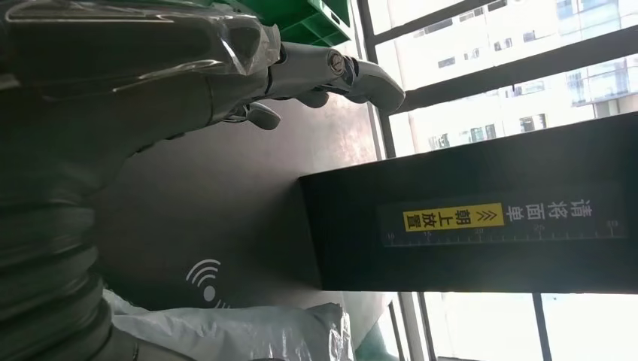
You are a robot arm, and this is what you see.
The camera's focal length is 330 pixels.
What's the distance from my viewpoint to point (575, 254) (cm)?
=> Around 27.9 centimetres.
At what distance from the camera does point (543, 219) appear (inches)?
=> Roughly 11.3 inches.
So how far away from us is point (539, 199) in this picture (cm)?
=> Roughly 28.8 centimetres.
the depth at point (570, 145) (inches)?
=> Point (570, 145) sits about 10.6 inches away.
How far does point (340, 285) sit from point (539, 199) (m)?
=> It's about 0.236 metres.
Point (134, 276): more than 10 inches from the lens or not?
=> no
